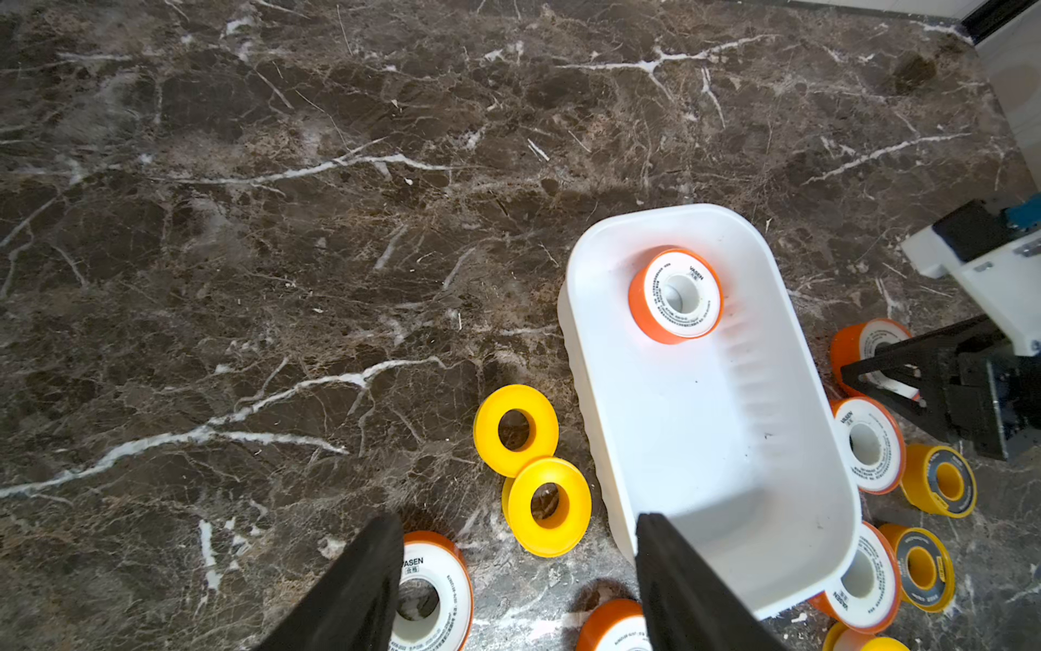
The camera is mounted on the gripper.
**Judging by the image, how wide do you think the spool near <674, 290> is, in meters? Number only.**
0.070

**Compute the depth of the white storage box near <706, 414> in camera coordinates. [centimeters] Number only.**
29.7

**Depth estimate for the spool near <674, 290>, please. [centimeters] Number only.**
29.9

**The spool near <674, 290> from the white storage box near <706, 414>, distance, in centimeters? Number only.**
9.8

